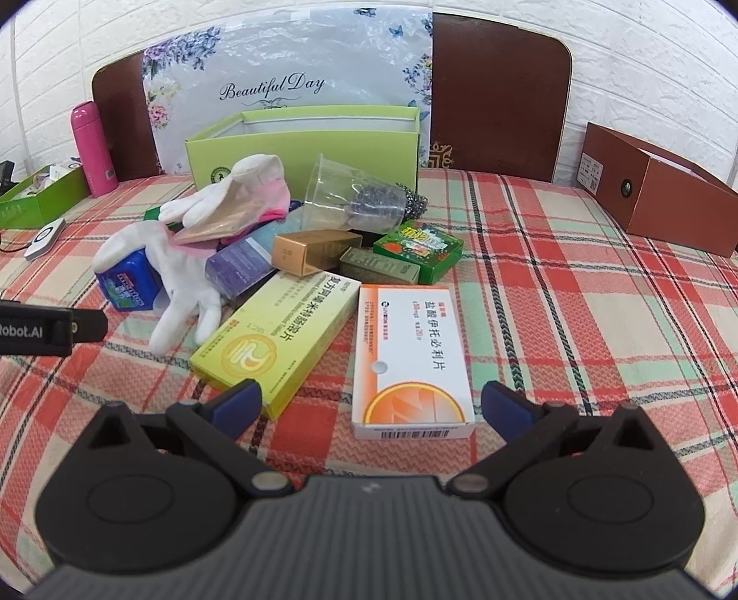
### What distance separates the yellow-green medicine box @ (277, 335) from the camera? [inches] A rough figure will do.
Maybe 8 inches.

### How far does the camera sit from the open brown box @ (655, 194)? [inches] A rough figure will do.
12 inches from the camera.

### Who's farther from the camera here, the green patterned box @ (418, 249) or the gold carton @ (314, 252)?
The green patterned box.

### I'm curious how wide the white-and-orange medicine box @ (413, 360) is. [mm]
It's about 66 millimeters across.

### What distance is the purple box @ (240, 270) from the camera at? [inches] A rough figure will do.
Its depth is about 10 inches.

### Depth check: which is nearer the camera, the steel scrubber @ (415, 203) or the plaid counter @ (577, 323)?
Pretty sure it's the plaid counter.

